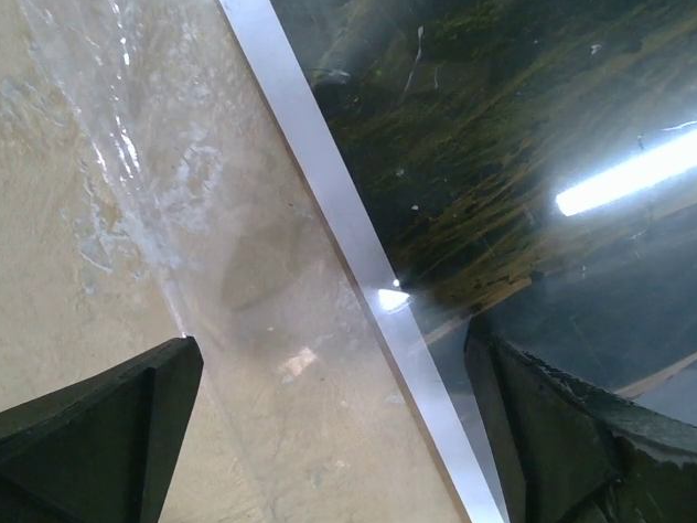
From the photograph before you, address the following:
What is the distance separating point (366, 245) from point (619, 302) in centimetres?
7.7

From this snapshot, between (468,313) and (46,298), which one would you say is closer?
(468,313)

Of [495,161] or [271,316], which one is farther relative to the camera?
[271,316]

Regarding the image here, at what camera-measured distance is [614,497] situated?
7.0 cm

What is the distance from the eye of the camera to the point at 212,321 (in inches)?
6.67

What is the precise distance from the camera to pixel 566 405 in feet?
0.285

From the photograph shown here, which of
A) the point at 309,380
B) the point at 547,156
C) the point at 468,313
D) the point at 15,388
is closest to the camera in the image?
the point at 547,156

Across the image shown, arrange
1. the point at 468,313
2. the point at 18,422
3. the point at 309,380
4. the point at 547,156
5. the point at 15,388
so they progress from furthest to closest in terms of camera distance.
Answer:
the point at 15,388 > the point at 309,380 > the point at 468,313 > the point at 547,156 > the point at 18,422

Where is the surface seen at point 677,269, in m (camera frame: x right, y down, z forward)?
(0.093, 0.002, 0.130)

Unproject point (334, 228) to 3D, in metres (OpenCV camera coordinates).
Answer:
(-0.004, -0.010, 0.144)

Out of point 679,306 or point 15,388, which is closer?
point 679,306

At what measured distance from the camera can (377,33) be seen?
0.118 meters

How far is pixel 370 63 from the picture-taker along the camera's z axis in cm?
12.2

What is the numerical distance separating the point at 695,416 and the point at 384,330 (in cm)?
10.6

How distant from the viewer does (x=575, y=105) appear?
4.60 inches

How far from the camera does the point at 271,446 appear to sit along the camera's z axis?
0.192m

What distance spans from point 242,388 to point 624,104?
0.155 m

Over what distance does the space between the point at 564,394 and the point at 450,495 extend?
118mm

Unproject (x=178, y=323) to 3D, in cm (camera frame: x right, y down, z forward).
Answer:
(-6.1, 2.3, 17.2)

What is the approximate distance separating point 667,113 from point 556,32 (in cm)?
3.4

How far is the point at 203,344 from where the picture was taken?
0.574 ft

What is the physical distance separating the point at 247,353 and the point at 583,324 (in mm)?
114

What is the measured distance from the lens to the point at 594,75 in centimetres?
11.3
